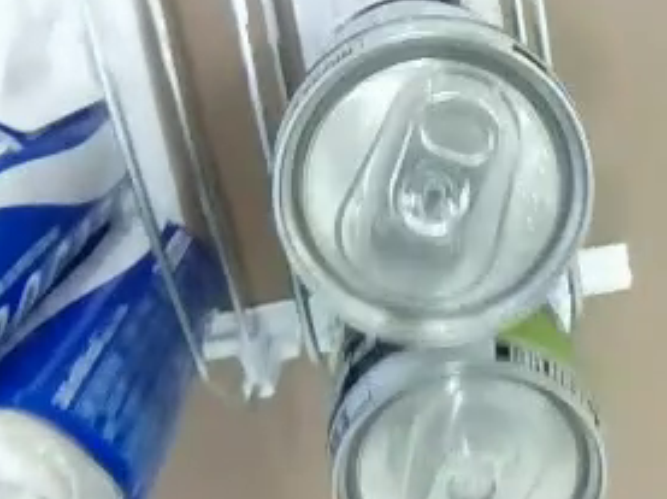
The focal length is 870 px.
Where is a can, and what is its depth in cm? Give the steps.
Position in the image: (434, 160)
Opposite edges: (340, 317), (520, 46)
Span in the image = √((520 - 340)² + (317 - 46)²) = 325 px
Physical span ≈ 5.6 cm
Depth = focal length × physical span / span in the image = 870 × 5.6 / 325 = 15.0 cm
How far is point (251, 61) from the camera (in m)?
0.27
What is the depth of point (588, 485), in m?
0.16
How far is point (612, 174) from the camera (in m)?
0.29
